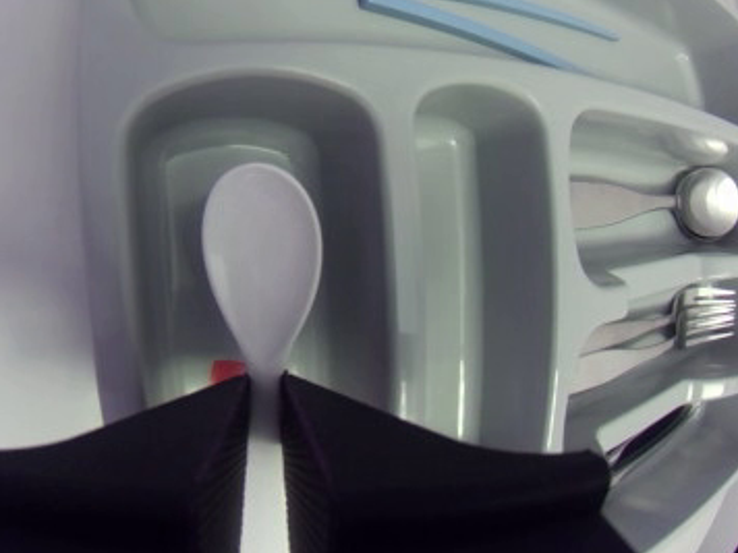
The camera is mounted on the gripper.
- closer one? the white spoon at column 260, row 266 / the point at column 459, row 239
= white spoon at column 260, row 266
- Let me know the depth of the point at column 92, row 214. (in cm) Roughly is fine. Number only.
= 9
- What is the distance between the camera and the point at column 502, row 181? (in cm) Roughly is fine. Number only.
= 13
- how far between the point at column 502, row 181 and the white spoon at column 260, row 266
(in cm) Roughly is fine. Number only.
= 8
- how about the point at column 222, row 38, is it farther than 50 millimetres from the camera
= Yes
